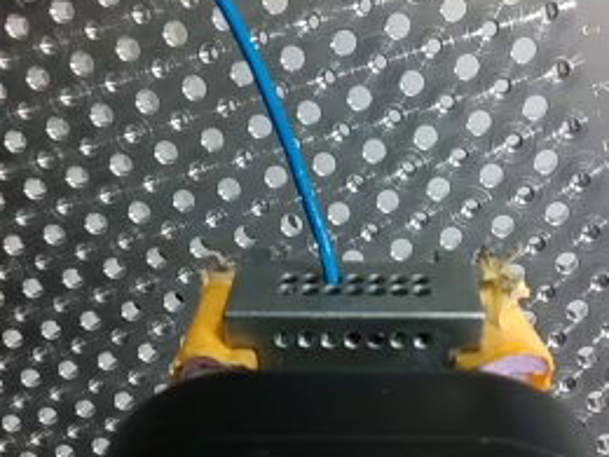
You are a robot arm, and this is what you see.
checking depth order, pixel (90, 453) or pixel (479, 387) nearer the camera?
pixel (479, 387)
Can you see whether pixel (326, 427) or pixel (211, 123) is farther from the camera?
pixel (211, 123)
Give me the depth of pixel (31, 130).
roughly 29.4 cm
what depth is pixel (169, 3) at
roughly 26.9 cm
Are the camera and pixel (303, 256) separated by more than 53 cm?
no
